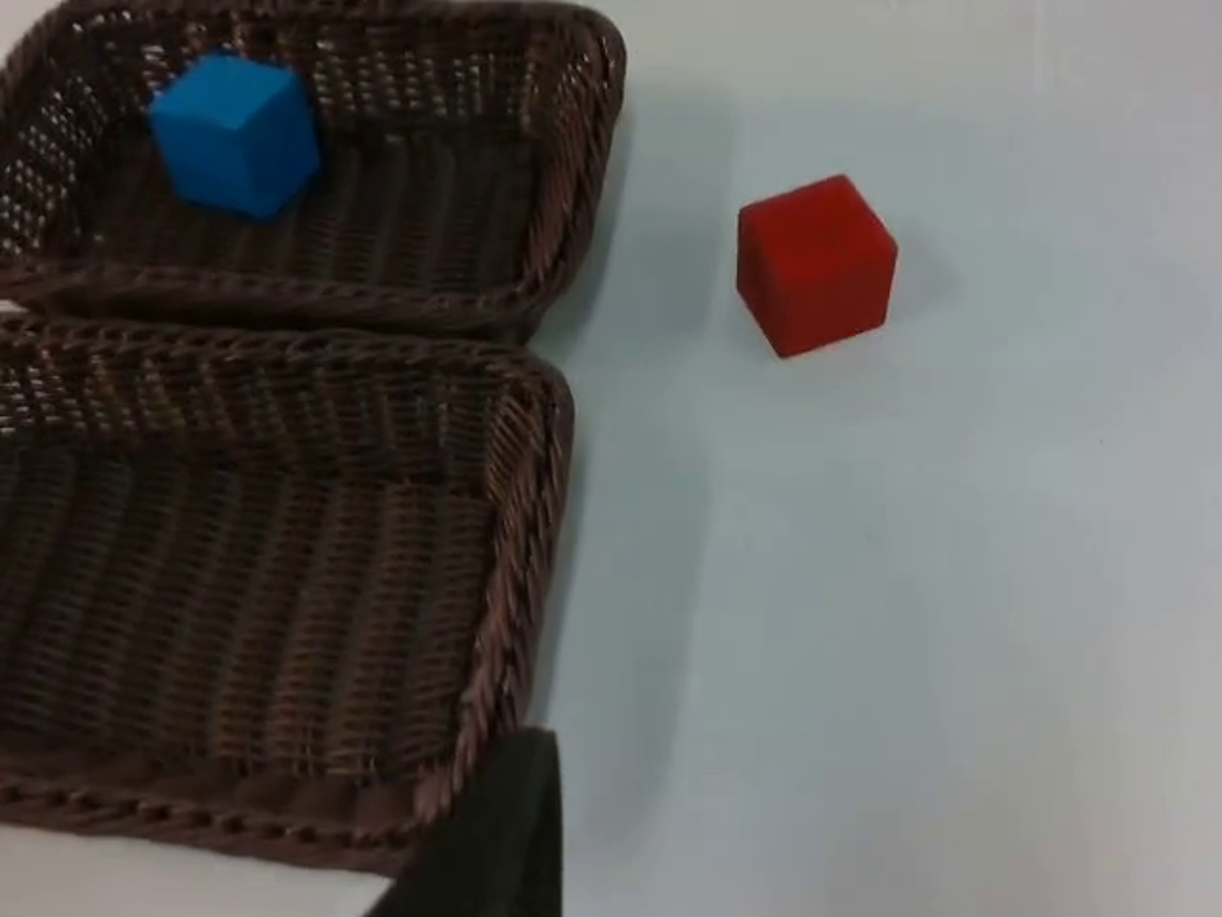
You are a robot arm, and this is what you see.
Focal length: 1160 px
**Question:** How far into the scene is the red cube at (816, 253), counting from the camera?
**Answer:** 46.8 centimeters

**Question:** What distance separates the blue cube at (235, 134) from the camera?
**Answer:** 50.8 centimeters

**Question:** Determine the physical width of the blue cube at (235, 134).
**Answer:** 6.9 centimeters

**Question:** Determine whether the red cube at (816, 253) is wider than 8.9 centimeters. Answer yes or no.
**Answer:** no

